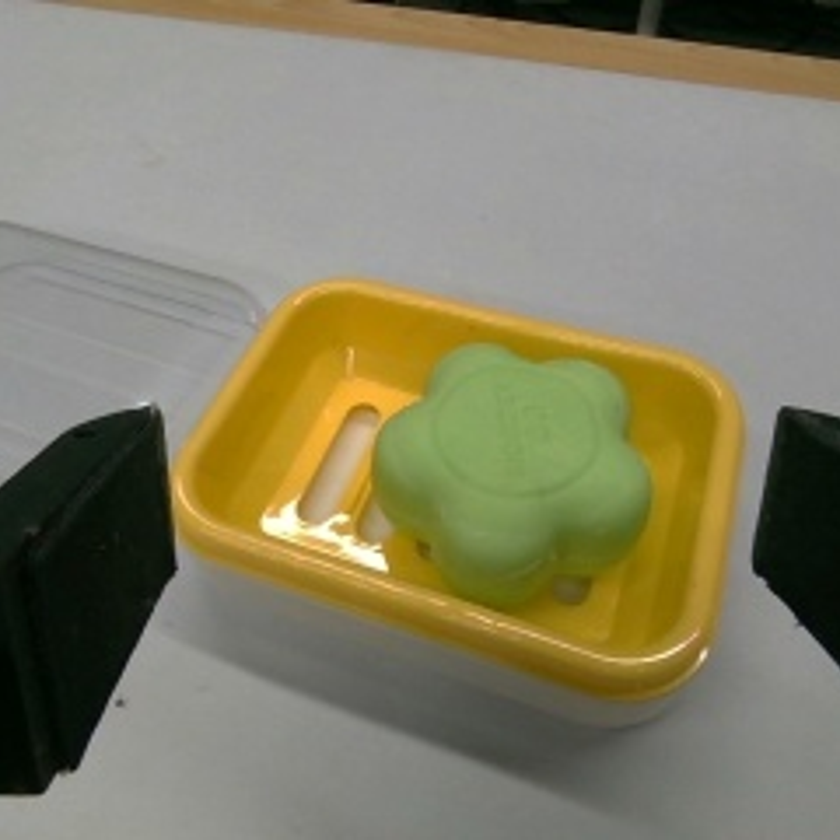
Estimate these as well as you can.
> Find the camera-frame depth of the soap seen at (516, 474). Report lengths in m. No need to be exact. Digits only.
0.17
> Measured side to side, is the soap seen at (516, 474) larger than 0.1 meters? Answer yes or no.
no
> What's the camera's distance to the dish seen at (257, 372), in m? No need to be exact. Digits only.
0.21
